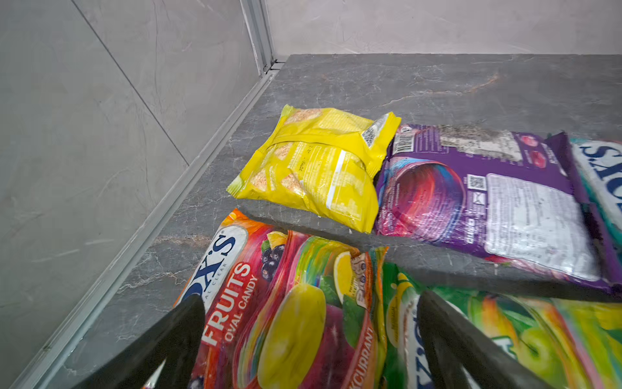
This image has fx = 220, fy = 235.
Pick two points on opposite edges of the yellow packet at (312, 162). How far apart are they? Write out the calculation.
Physical size ≈ 9.7 cm
Edge pixels: (300, 208), (327, 108)
Size in pixels = sqrt((327 - 300)^2 + (208 - 108)^2) = 104 px
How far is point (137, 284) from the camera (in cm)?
18.5
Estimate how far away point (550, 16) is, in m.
0.320
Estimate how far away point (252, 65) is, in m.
0.451
